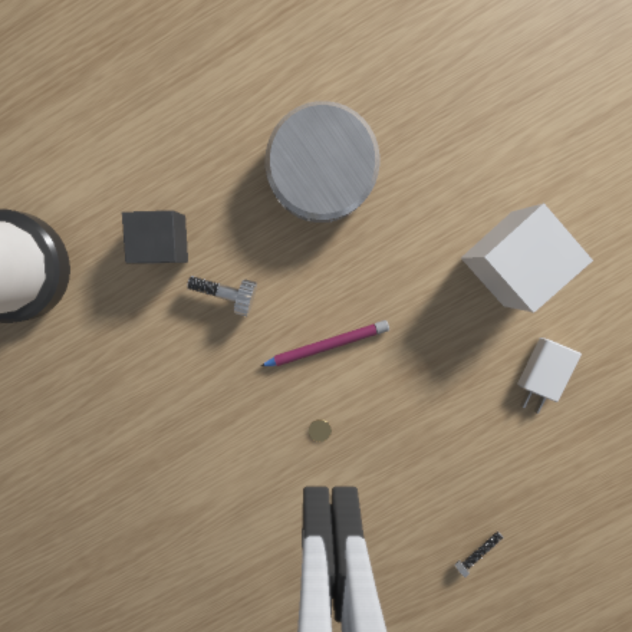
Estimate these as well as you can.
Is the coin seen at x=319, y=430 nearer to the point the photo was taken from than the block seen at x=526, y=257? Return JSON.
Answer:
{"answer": false}
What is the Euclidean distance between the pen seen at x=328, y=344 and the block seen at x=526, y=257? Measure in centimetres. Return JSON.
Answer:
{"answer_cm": 16}
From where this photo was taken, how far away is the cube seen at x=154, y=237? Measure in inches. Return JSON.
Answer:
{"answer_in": 14}
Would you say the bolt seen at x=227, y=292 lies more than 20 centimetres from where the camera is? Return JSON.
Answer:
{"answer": true}
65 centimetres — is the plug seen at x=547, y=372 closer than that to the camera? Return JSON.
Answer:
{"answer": true}
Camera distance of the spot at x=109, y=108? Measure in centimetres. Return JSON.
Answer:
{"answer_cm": 38}
